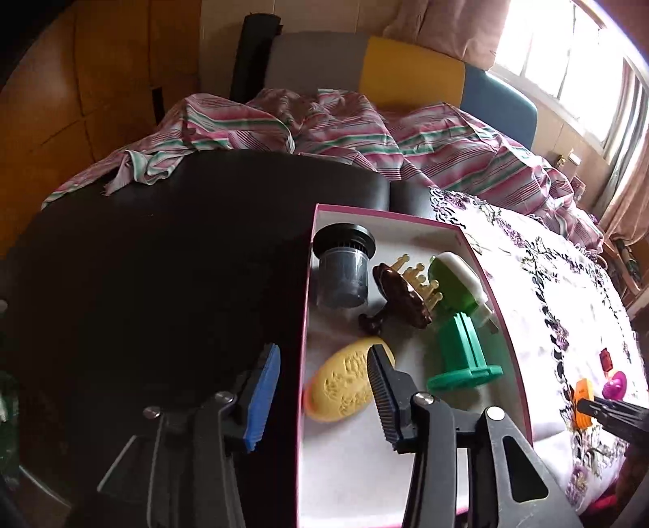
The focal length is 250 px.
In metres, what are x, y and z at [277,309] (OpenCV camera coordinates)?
(-0.041, 0.023, 0.225)

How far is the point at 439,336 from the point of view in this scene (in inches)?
7.80

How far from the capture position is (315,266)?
9.29 inches

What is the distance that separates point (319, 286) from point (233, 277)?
0.319ft

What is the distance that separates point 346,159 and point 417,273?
388mm

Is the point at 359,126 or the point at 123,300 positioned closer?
the point at 123,300

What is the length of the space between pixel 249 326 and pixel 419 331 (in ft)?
0.50

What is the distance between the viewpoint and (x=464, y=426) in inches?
2.54

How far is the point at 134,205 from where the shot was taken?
1.023 ft

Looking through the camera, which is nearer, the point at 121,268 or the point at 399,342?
the point at 399,342

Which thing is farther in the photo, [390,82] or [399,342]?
[390,82]

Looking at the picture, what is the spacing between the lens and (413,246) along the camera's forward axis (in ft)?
0.95

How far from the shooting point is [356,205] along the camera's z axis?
1.131 ft

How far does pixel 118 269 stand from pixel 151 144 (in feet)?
1.26

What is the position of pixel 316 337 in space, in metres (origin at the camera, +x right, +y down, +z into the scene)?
(-0.005, 0.044, 0.202)

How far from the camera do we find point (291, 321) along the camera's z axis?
0.22 meters

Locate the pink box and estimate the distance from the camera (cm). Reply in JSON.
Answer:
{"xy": [419, 433], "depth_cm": 6.4}

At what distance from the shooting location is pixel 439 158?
55.2 cm
